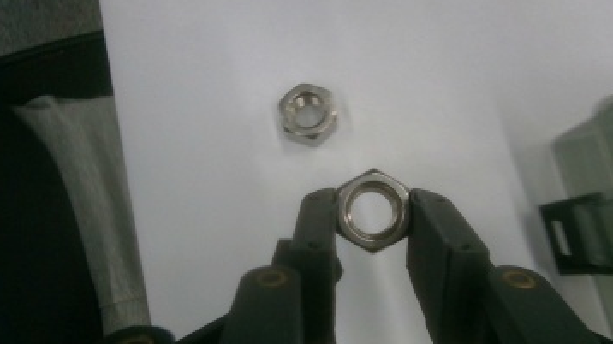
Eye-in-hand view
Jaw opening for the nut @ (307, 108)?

2.1 centimetres

